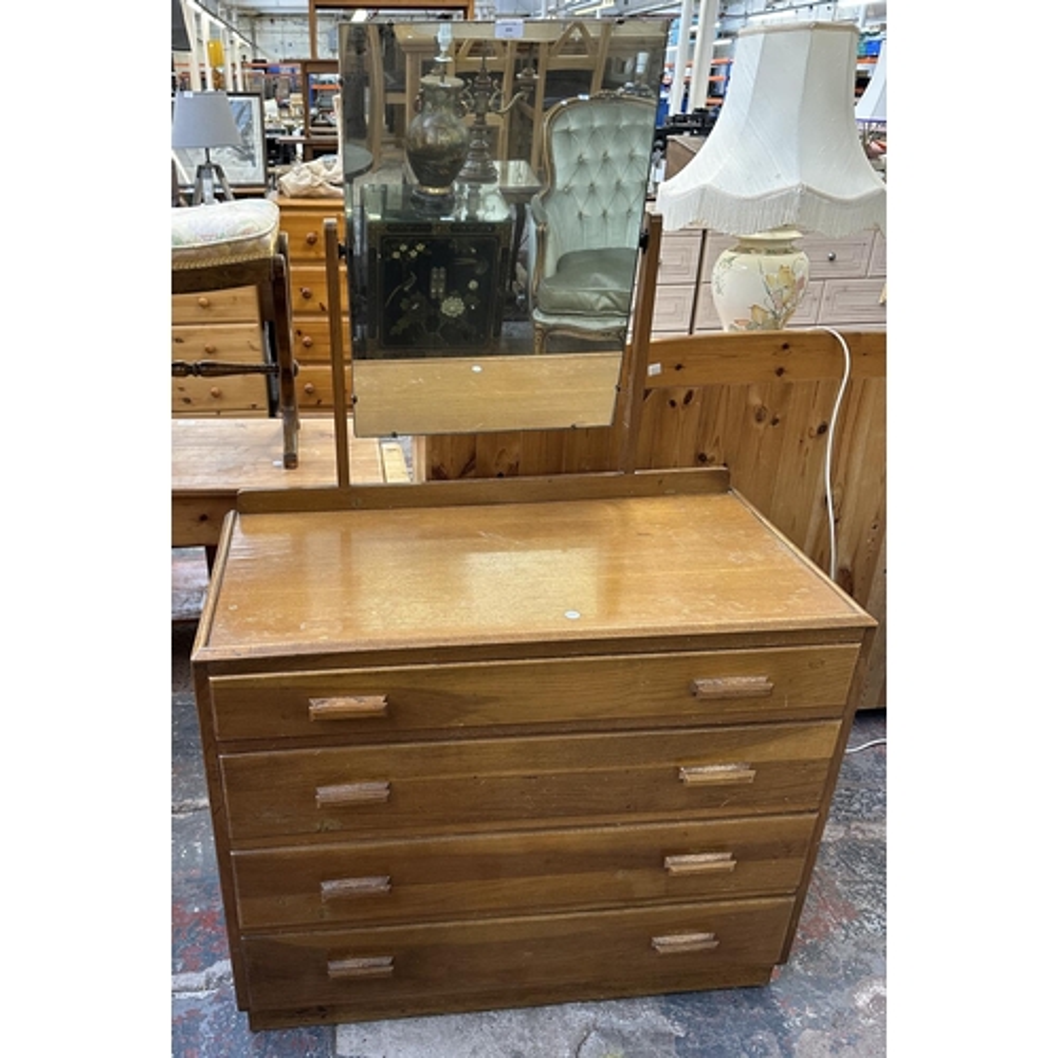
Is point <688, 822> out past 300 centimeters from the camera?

no

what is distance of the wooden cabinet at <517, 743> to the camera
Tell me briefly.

The depth is 178 centimeters.

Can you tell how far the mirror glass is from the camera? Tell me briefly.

About 188 centimeters from the camera.

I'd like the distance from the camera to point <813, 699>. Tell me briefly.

Approximately 183 centimeters.

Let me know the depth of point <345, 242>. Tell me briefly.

186 centimeters from the camera.

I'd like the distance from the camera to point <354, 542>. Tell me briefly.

The camera is 193 centimeters from point <354, 542>.

